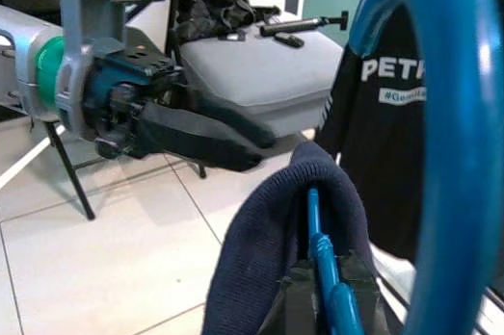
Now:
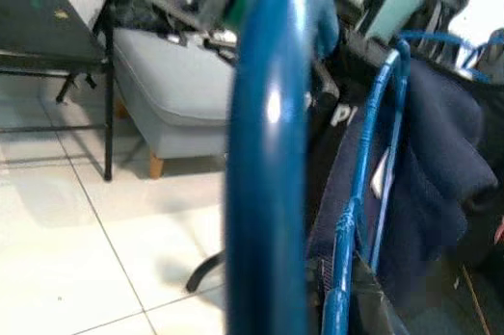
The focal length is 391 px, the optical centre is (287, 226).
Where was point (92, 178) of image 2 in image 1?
[190, 178]
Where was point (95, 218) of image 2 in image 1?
[198, 211]
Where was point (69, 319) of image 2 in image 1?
[189, 296]
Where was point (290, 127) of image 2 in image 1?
moved
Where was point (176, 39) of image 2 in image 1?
[235, 37]
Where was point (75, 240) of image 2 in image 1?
[185, 232]
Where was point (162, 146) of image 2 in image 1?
hidden
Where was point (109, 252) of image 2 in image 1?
[212, 238]
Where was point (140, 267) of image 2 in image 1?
hidden
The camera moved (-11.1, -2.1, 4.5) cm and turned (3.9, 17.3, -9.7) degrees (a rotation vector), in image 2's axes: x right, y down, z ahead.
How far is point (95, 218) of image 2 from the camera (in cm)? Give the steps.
Match in image 1: (198, 211)
Lens distortion: small
Corrected for the turn = (198, 211) rotated by (-3.9, -17.3, 9.7) degrees = (63, 210)
Parallax in x = 63 - 95 = -32 px
Pixels from centre = 63 - 287 = -224 px
Depth = (focal length * move right - pixels from centre * move ahead) / parallax = (391 * (-11.1) - (-224) * 4.5) / (-32) = (-4340.1 - (-1008)) / (-32) = -3332.1 / (-32) = 104.1 cm
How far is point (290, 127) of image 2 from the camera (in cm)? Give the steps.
Match in image 1: it moved, so can't triangulate
Depth by eye ~ 6.2 cm
